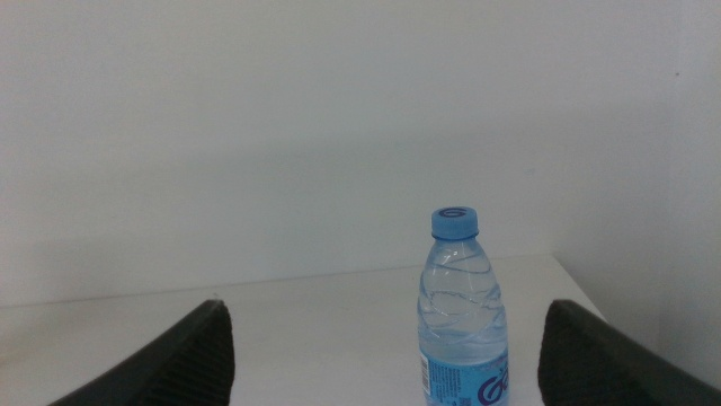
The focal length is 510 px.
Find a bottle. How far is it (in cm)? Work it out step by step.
Location: (462, 310)
Edge pixels: (417, 309), (502, 305)
Size in the image = √((502 − 417)² + (309 − 305)²) = 85 px
True size ≈ 6.1 cm
Depth = focal length × true size / size in the image = 510 × 6.1 / 85 = 36.6 cm
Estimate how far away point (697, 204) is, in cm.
57.1
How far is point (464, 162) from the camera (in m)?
0.62
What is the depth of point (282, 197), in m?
0.64
